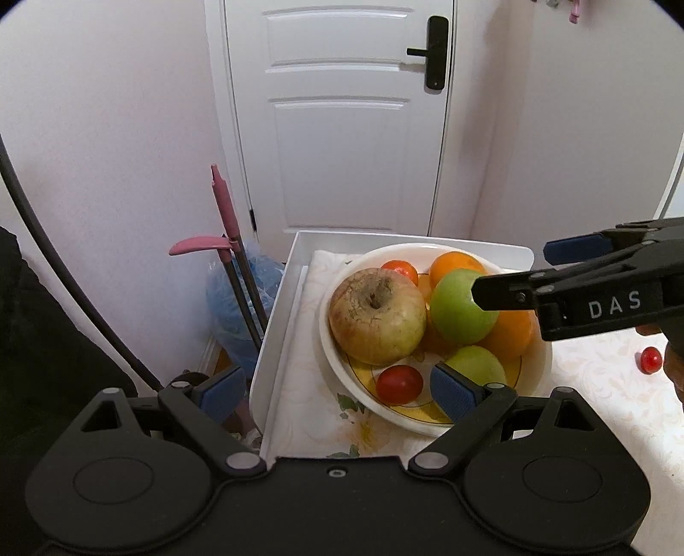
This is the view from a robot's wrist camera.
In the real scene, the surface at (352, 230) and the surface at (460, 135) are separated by 60.2 centimetres, point to point.
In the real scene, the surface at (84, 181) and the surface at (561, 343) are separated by 79.4 centimetres, point to point.
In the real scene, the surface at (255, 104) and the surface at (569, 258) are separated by 112.4 centimetres, point to point.
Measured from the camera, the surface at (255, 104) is 96.8 centimetres away.
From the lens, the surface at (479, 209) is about 119.0 centimetres away.
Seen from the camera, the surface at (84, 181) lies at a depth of 44.4 centimetres.
